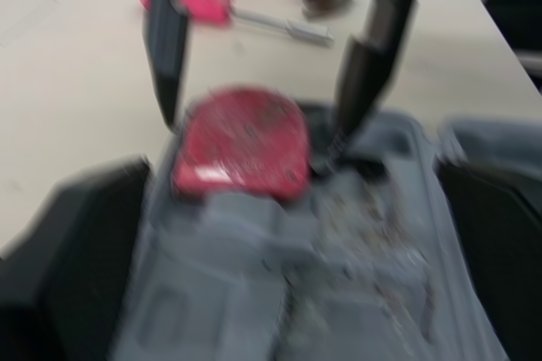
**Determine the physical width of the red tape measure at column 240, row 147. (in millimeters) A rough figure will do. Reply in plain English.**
The breadth of the red tape measure at column 240, row 147 is about 57 mm.

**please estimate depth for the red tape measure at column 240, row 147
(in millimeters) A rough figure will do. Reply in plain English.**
The estimated depth of the red tape measure at column 240, row 147 from the camera is 197 mm.

